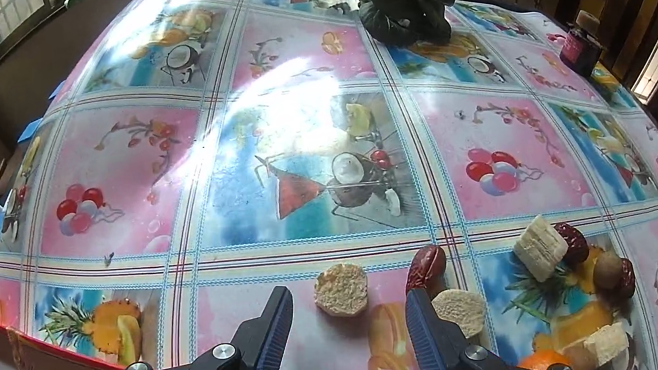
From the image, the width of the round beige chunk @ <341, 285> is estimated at 2.3 cm.
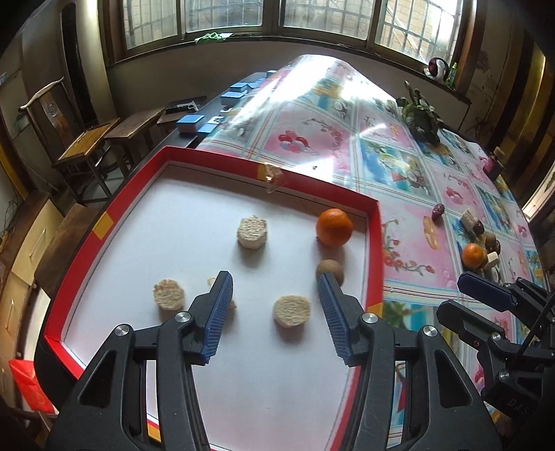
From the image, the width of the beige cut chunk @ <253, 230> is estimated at 2.5 cm.
